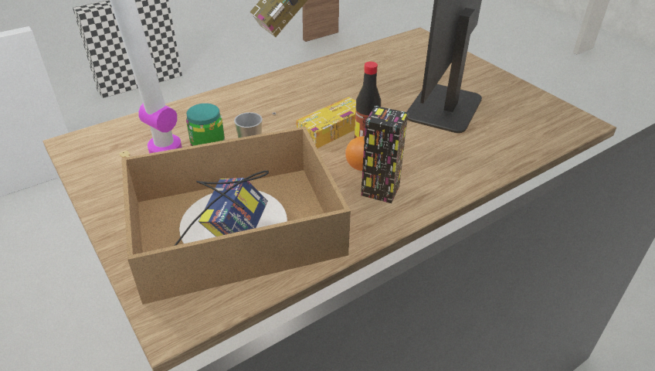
Please tell me whether the jar at <205, 124> or the spot at pixel <76, 314> is farther from the camera. Reply in plain English. -> That's the spot at pixel <76, 314>.
how far apart the monitor at <439, 58> and the jar at <205, 124>
Give it in m. Reply in plain English. -> approx 0.563 m
How far into the scene is the monitor at <439, 58>, counting from the camera? Give it in m. Reply in plain English. -> It's about 1.266 m away.
What's the camera depth reading for the spot at pixel <310, 148>? Give it in m. Reply in plain English. -> About 1.182 m from the camera.
does the camera sit more than 2 m from the box at <383, 153>
Reply YES or NO. -> NO.
Which object, the spot at pixel <375, 42> or the spot at pixel <255, 225>, has more distance to the camera? Reply in plain English. -> The spot at pixel <375, 42>, it's more distant.
